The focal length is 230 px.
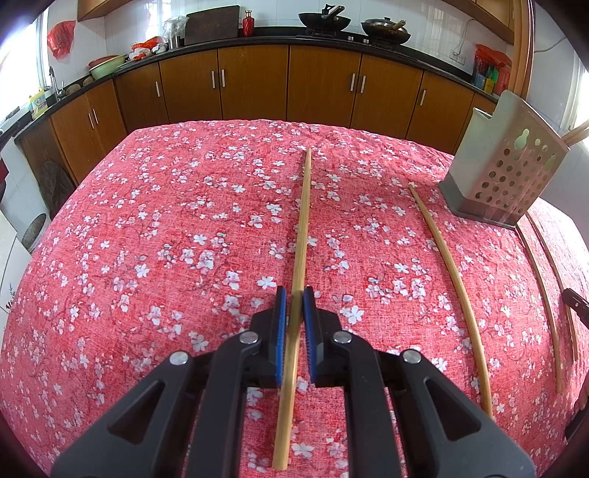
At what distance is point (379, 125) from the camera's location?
1164 mm

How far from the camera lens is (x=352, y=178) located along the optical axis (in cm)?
20.9

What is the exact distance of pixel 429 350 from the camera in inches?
4.30

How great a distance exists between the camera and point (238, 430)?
4.3 centimetres

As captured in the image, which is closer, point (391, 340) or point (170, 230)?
point (391, 340)

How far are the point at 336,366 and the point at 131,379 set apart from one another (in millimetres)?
116

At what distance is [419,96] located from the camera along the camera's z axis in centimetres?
97.3

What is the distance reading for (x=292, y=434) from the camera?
0.081 m

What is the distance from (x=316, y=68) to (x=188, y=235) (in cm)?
119.8

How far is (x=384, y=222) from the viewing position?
17.5 cm

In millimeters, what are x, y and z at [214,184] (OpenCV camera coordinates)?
(-72, -51, 193)

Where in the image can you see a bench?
(147, 220)

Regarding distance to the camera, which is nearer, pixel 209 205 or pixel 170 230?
pixel 170 230

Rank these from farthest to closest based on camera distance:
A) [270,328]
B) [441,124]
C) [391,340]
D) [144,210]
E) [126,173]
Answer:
[441,124], [126,173], [144,210], [391,340], [270,328]

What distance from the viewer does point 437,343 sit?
0.112 meters

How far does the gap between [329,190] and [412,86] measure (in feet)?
4.214

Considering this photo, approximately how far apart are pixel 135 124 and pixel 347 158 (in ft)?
5.246

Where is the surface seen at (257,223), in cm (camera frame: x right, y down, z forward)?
(-2.6, -1.3, 16.6)
